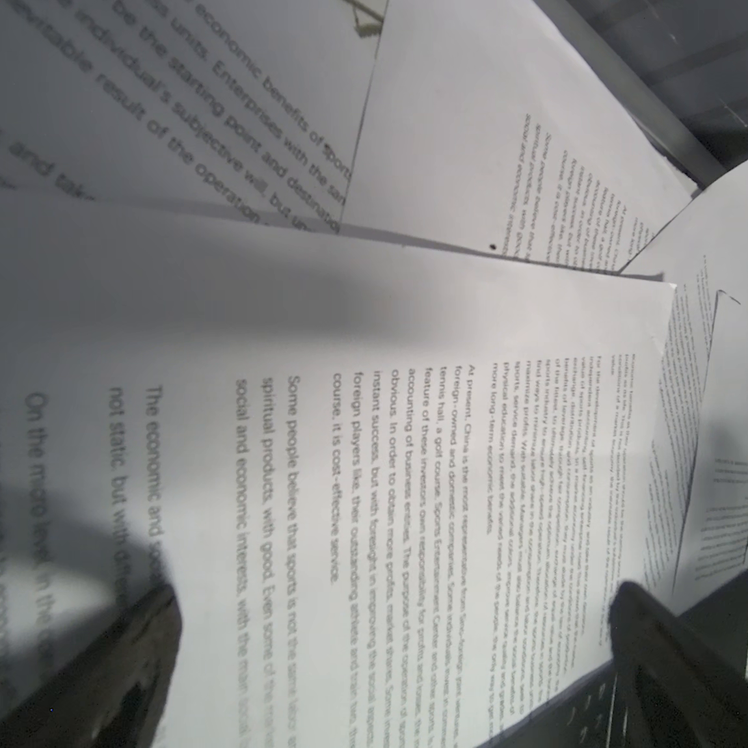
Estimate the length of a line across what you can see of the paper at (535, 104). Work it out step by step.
True span ≈ 8.1 cm
Opposite edges: (506, 255), (552, 24)
Span in the image = √((552 - 506)² + (255 - 24)²) = 236 px
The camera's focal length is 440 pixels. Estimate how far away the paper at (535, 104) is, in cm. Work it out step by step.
Distance from the camera = focal length · true span / span in the image = 440 · 8.1 / 236 = 15.1 cm
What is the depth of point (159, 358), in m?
0.091
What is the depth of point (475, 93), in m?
0.140
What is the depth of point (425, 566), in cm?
14.2
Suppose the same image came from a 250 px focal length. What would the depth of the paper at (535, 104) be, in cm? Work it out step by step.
Distance from the camera = focal length · true span / span in the image = 250 · 8.1 / 236 = 8.6 cm
